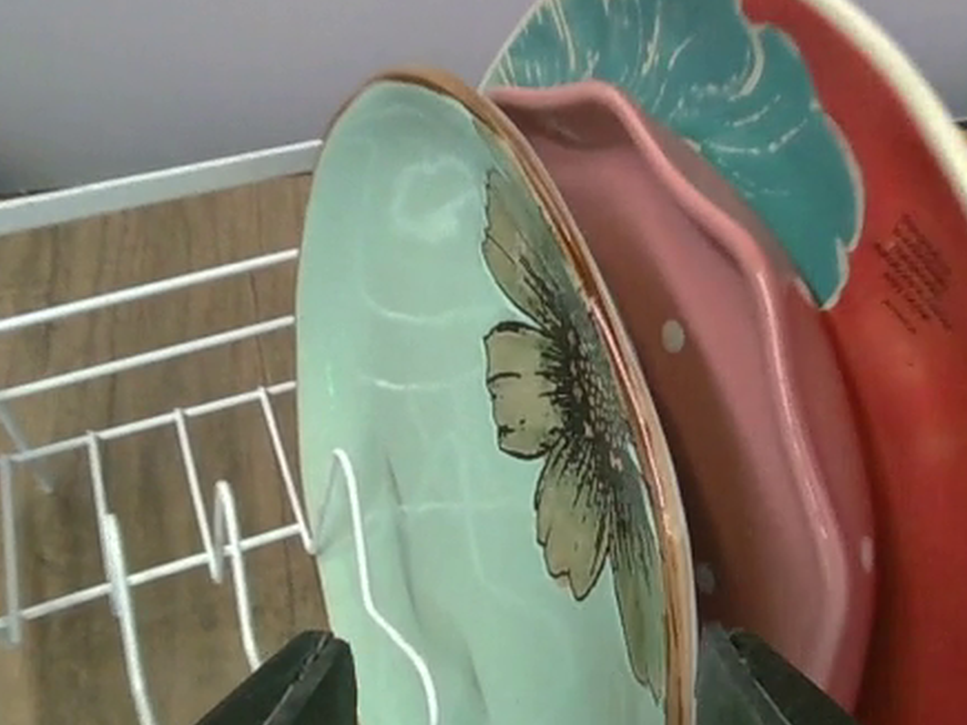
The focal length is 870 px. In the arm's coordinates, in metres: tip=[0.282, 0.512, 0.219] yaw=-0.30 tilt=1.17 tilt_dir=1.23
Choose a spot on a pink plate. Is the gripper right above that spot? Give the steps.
Pink plate: pixel (761, 415)
Spot straight below the gripper: below the picture
Error right in the picture ≈ 0.038 m
Error up in the picture ≈ 0.049 m
Picture right, in the arm's axes = (cos(yaw), sin(yaw)) = (cos(-0.30), sin(-0.30)) = (0.955, -0.296)
Picture up, in the arm's axes = (-sin(yaw), cos(yaw)) = (0.296, 0.955)
Move = error right × picture right + error up × picture up = 0.038 × (0.955, -0.296) + 0.049 × (0.296, 0.955) = (0.051, 0.036) m
Target = tip + move = (0.282, 0.512) + (0.051, 0.036) = (0.333, 0.548) m
Distance to move = √(0.051² + 0.036²) = 0.062 m
Lined up (within 0.02 m)? 0.062 ≥ 0.02, so no
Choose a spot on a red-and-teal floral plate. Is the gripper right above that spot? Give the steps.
Red-and-teal floral plate: pixel (917, 282)
Spot straight below the gripper: below the picture
Error right in the picture ≈ 0.064 m
Error up in the picture ≈ 0.068 m
Picture right, in the arm's axes = (cos(yaw), sin(yaw)) = (cos(-0.30), sin(-0.30)) = (0.955, -0.296)
Picture up, in the arm's axes = (-sin(yaw), cos(yaw)) = (0.296, 0.955)
Move = error right × picture right + error up × picture up = 0.064 × (0.955, -0.296) + 0.068 × (0.296, 0.955) = (0.081, 0.046) m
Target = tip + move = (0.282, 0.512) + (0.081, 0.046) = (0.363, 0.558) m
Distance to move = √(0.081² + 0.046²) = 0.093 m
Lined up (within 0.02 m)? 0.093 ≥ 0.02, so no
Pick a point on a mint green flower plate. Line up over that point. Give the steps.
Mint green flower plate: pixel (495, 504)
Spot straight below the gripper: below the picture
Error right in the picture ≈ 0.000 m
Error up in the picture ≈ 0.068 m
Picture right, in the arm's axes = (cos(yaw), sin(yaw)) = (cos(-0.30), sin(-0.30)) = (0.955, -0.296)
Picture up, in the arm's axes = (-sin(yaw), cos(yaw)) = (0.296, 0.955)
Move = error right × picture right + error up × picture up = 0.000 × (0.955, -0.296) + 0.068 × (0.296, 0.955) = (0.020, 0.065) m
Target = tip + move = (0.282, 0.512) + (0.020, 0.065) = (0.302, 0.577) m
Distance to move = √(0.020² + 0.065²) = 0.068 m
Lined up to begin with (within 0.02 m)? 0.068 ≥ 0.02, so no
